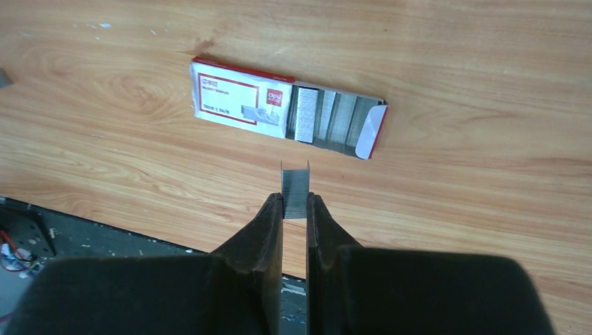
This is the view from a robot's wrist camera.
Input: Where in the image do you see a red-and-white staple box, and how far from the camera (in cm)? Answer 'NOT_FOUND' if you can't see it.
Output: (x=279, y=108), 18.8 cm
Input: Compare the depth of pixel (x=129, y=132) and pixel (x=153, y=273). Which is farther?
Output: pixel (x=129, y=132)
